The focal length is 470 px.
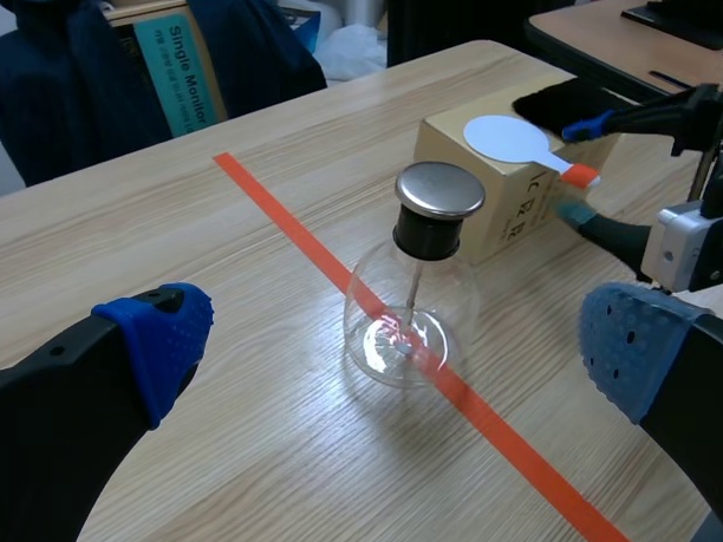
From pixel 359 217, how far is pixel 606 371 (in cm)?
37.6

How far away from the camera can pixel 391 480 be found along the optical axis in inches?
11.63

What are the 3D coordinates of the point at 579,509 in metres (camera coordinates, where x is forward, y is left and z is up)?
(0.288, -0.138, -0.151)

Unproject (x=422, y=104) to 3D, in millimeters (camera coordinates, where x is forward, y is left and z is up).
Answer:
(618, -80, 220)

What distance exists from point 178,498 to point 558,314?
0.320 metres

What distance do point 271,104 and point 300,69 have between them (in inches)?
3.78

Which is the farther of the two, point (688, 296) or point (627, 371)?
point (688, 296)

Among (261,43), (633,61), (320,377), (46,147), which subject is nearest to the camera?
(320,377)

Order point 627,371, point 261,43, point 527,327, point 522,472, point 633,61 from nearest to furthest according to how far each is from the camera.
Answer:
point 627,371
point 522,472
point 527,327
point 261,43
point 633,61

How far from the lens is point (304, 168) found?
515 millimetres

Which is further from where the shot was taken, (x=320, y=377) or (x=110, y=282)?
(x=110, y=282)

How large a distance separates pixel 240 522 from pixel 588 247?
0.385 m

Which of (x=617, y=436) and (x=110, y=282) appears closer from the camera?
(x=617, y=436)

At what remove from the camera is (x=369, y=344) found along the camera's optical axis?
31.4 cm

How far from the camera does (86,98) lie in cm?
53.5

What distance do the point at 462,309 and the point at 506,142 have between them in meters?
0.163

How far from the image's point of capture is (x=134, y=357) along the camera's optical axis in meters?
0.085

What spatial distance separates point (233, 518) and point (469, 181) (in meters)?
0.245

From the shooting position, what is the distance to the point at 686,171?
1.777ft

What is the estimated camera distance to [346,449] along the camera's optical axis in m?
0.308

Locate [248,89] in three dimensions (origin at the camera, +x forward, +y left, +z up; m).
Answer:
(0.627, 0.151, 0.244)

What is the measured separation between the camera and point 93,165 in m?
0.510

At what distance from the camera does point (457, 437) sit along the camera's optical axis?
31.6cm
